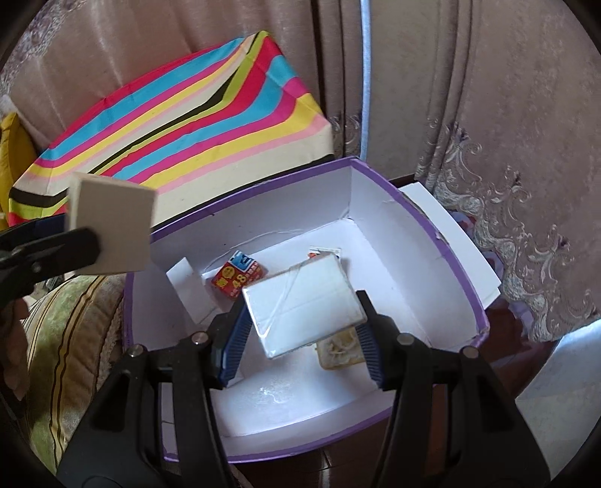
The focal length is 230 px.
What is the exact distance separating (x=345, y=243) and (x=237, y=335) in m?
0.26

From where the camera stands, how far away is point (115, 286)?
190 mm

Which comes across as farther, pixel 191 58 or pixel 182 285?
pixel 191 58

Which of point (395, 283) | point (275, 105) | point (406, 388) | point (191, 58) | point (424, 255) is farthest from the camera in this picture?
point (191, 58)

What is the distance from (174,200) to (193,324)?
0.540 feet

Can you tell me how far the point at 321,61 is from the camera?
0.51 meters

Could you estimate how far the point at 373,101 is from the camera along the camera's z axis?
62.9 centimetres

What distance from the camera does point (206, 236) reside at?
26.7cm

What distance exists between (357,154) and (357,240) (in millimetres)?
562

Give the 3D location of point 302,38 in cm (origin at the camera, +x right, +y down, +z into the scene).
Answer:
(-0.3, -49.9, 43.3)

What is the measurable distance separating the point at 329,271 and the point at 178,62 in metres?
0.77

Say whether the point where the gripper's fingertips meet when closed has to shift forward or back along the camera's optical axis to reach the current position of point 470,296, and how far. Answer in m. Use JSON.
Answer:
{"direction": "forward", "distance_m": 0.027}

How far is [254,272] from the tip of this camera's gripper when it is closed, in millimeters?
174

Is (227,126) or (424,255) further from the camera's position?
(227,126)

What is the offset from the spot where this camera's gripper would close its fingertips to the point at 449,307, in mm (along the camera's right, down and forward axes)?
(141, 35, 57)

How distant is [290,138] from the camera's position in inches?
12.35

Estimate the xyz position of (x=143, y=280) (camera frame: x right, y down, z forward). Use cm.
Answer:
(-18.9, 5.4, 22.2)

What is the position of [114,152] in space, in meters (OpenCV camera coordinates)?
(-0.505, -0.218, 0.434)

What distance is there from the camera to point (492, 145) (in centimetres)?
51.8

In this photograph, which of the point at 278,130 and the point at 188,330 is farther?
the point at 278,130

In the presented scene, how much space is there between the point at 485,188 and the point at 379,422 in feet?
2.80

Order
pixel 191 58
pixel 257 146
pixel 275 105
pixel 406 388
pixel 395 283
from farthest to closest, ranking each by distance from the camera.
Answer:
pixel 191 58 → pixel 275 105 → pixel 257 146 → pixel 395 283 → pixel 406 388

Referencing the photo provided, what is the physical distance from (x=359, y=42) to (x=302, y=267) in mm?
652

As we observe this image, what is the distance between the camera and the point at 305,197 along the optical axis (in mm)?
282

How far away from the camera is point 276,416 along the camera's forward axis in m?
0.20

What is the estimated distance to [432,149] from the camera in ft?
2.64

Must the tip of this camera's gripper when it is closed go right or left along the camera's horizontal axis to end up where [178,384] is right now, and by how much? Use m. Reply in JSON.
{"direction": "left", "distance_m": 0.038}
